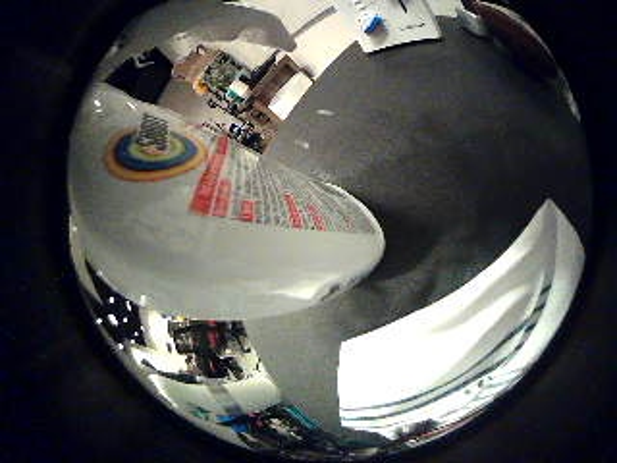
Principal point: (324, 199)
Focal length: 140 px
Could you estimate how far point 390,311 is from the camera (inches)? Around 3.3 in.
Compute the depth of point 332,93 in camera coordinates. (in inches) Around 9.1 in.
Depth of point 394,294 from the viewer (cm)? Around 8.7 cm.
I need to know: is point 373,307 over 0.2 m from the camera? No.
